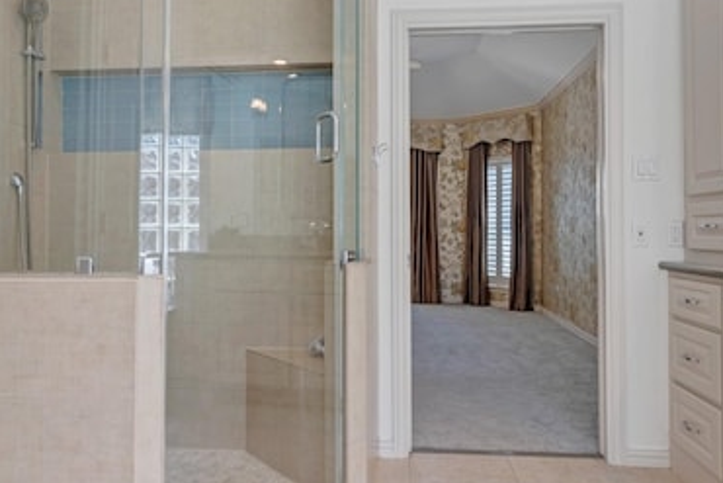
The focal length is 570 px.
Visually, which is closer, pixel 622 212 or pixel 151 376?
pixel 151 376

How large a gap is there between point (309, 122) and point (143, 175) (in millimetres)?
808

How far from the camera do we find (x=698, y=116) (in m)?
2.42

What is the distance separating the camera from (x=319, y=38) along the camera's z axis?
2.53m

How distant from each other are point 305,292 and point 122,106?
1030 millimetres

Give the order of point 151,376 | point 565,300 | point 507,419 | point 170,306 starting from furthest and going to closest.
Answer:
point 565,300
point 507,419
point 170,306
point 151,376

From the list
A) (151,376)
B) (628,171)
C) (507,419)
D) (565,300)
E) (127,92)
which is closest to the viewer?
(151,376)

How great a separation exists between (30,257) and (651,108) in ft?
8.61

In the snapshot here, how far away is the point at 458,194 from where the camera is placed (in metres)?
7.76

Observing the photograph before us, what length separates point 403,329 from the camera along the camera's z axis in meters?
2.68

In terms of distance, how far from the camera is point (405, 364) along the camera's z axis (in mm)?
2680

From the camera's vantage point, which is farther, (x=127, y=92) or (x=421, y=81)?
(x=421, y=81)

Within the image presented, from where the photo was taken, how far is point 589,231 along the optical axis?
5338 mm

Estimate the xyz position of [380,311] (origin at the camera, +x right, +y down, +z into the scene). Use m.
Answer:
(0.08, 0.32, 2.65)

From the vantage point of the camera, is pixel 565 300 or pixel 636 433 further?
pixel 565 300

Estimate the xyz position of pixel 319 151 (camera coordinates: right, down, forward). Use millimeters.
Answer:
(-178, -383, 2381)

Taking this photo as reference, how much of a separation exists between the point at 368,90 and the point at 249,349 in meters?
1.21

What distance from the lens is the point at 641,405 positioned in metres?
2.61

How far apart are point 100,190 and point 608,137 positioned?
7.20 ft

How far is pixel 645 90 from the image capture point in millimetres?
2582

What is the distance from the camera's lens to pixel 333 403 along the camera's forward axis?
2037 mm

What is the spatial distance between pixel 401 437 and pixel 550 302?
447cm

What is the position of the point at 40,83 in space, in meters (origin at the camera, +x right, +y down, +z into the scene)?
(-1.35, -0.67, 2.35)
